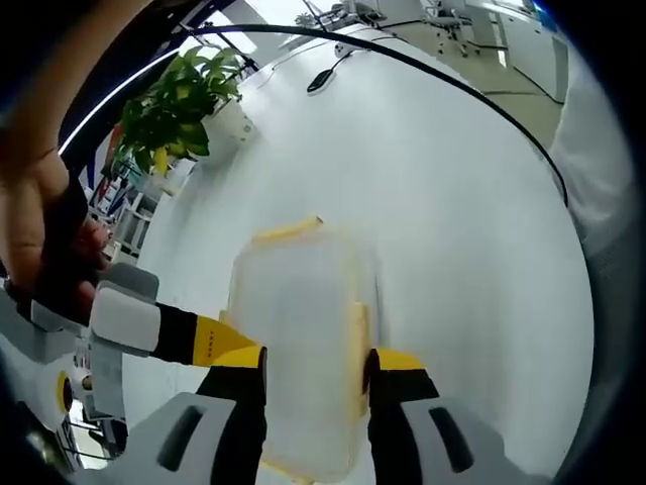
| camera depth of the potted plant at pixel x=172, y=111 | 28.6 cm |
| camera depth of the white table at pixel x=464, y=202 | 16.0 cm |
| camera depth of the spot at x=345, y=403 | 14.3 cm |
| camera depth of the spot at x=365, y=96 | 29.6 cm |
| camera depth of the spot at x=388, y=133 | 23.7 cm |
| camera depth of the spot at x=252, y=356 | 9.0 cm |
